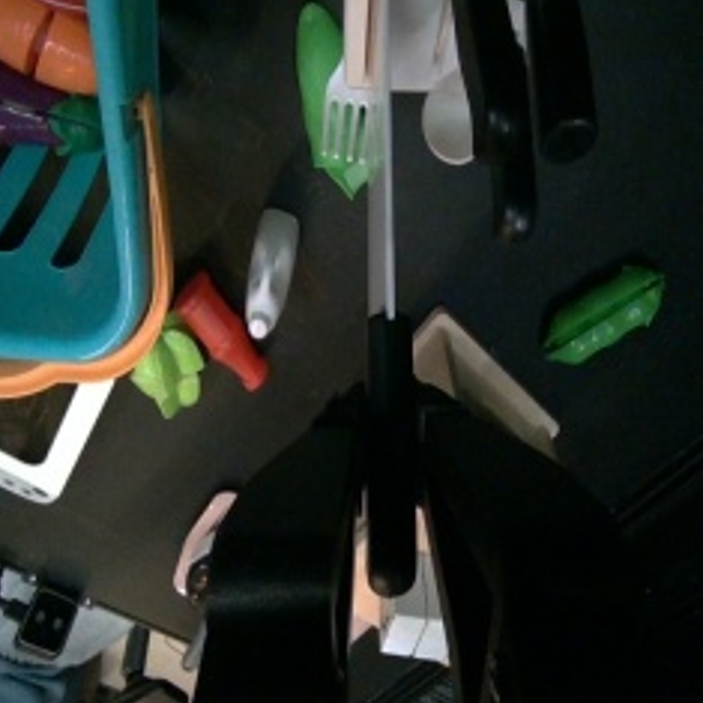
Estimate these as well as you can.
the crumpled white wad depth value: no crumpled white wad in this image
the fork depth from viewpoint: 10.5 inches
